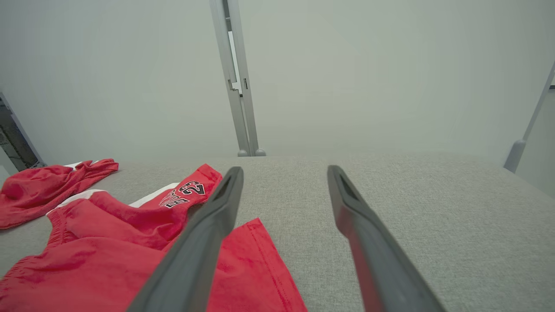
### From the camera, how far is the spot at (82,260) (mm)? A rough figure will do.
220mm or so.

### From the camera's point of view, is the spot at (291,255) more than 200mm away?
yes

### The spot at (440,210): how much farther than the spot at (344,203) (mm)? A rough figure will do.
About 197mm further away.

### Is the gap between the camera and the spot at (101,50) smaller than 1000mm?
yes

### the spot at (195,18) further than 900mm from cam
no

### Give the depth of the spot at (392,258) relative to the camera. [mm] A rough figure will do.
Somewhere near 63mm.

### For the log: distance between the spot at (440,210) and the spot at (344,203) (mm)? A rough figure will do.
My estimate is 279mm.

